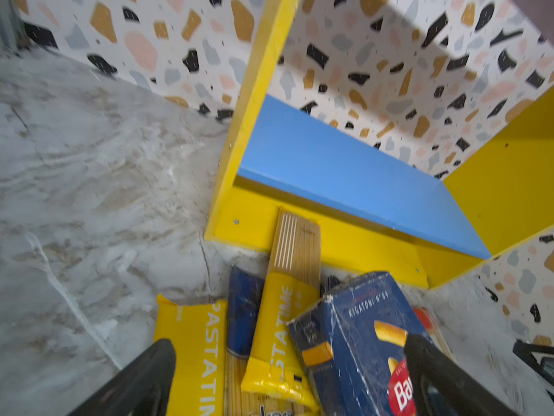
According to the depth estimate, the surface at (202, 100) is 55.9 centimetres from the camera.
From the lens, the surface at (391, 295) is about 27.9 centimetres away.
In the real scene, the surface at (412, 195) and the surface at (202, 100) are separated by 48.9 centimetres, point to point.
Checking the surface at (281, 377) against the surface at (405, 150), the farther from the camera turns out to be the surface at (405, 150).
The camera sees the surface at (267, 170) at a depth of 27.7 centimetres.
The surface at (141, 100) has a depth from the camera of 48.7 centimetres.
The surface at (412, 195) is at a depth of 41.7 centimetres.
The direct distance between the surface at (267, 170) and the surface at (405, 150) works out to 56.8 centimetres.
